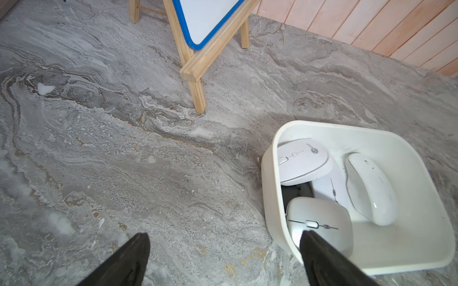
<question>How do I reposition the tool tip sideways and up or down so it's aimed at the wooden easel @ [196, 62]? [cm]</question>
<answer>Shift it 3.3 centimeters left and 8.5 centimeters up.</answer>
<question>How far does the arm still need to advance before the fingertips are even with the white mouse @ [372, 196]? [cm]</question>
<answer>11.8 centimeters.</answer>
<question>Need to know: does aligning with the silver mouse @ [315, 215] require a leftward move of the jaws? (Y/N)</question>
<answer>N</answer>
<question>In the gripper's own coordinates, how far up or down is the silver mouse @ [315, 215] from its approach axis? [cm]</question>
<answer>In the end effector's frame, the vertical correction needed to align with the silver mouse @ [315, 215] is 5.9 centimeters down.</answer>
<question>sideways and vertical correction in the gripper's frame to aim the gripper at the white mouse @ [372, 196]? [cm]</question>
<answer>To line the gripper up with the white mouse @ [372, 196] in its own frame, it should move 21.9 centimeters right and 8.1 centimeters down.</answer>
